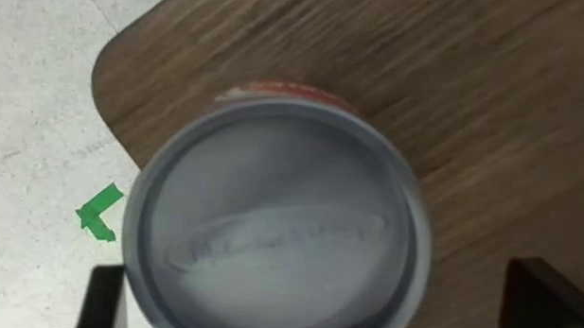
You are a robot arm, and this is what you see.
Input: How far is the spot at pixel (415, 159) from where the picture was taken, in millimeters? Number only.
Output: 199
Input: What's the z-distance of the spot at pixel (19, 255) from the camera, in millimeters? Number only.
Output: 953
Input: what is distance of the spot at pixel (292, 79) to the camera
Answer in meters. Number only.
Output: 0.195
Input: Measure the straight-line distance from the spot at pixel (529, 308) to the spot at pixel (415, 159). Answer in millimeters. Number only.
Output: 57
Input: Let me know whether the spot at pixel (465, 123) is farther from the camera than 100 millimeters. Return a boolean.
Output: true
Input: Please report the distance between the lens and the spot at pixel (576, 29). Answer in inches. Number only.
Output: 7.6
